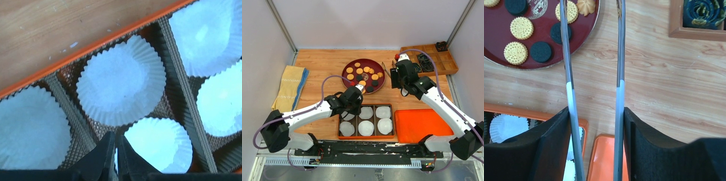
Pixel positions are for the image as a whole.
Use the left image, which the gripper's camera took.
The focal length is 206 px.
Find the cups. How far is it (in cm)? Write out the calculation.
Pixel: (122, 80)
Opposite edges: (81, 105), (163, 64)
Span in pixels = √((163 - 81)² + (105 - 64)²) = 92 px
Real span ≈ 9.0 cm
Depth = focal length · real span / span in pixels = 206 · 9.0 / 92 = 20.2 cm
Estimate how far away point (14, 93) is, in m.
0.173
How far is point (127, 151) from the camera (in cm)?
10.6
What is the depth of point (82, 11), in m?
0.194
